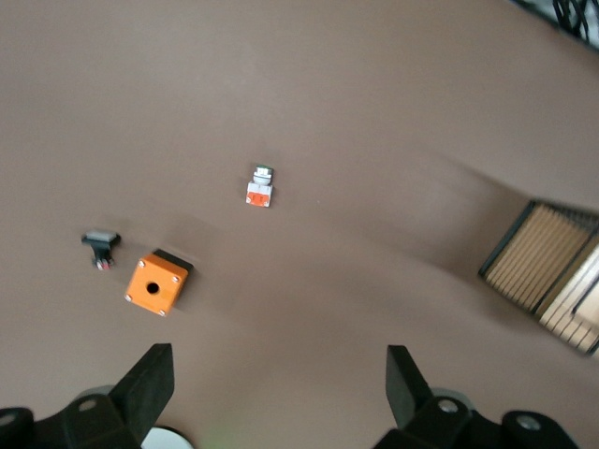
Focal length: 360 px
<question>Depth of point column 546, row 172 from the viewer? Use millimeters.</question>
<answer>591 mm</answer>
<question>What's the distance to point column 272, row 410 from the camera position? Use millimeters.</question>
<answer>702 mm</answer>
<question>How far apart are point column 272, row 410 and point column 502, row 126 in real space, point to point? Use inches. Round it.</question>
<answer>26 in</answer>
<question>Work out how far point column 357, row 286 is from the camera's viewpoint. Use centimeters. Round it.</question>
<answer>64 cm</answer>
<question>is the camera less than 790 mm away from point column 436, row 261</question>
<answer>Yes</answer>
